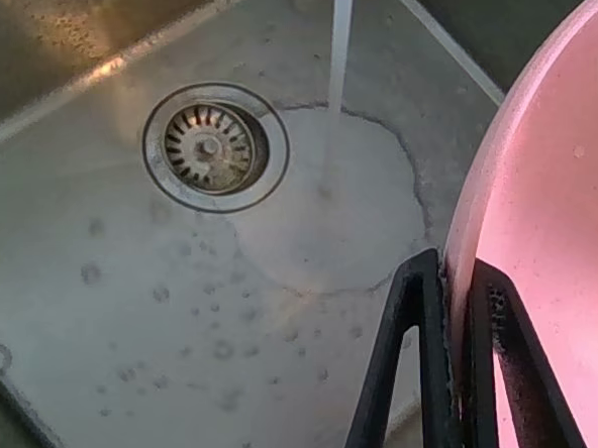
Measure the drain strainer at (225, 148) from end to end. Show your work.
Real span ≈ 11.7 cm
Edges: (142, 148), (287, 148)
Span in pixels = 287 − 142 = 145 px
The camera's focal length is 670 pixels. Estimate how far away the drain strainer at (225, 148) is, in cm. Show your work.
Distance from the camera = focal length × real span / span in pixels = 670 × 11.7 / 145 = 54.1 cm
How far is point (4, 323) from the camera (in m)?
0.480
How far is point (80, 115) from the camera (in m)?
0.536
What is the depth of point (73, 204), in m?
0.515
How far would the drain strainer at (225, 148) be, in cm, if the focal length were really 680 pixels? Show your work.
Distance from the camera = focal length × real span / span in pixels = 680 × 11.7 / 145 = 54.9 cm
